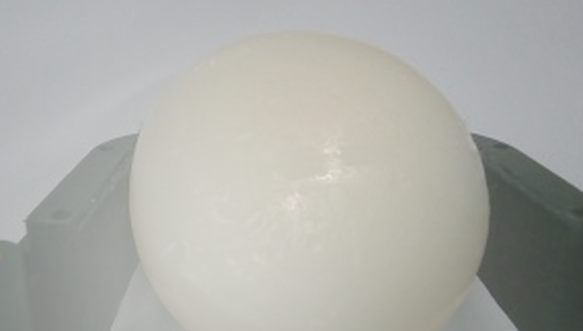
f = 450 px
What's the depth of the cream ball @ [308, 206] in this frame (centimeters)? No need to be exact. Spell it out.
seven centimetres
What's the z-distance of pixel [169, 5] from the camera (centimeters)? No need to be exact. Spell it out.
thirteen centimetres
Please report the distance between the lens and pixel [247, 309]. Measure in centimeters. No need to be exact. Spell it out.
six centimetres
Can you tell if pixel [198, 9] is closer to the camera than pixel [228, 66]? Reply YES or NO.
NO
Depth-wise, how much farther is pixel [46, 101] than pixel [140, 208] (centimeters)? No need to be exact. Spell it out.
four centimetres
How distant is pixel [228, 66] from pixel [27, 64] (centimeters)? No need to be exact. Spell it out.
seven centimetres
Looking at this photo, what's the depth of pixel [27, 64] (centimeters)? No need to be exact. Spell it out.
twelve centimetres
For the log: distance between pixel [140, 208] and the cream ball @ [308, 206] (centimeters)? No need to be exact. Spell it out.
three centimetres
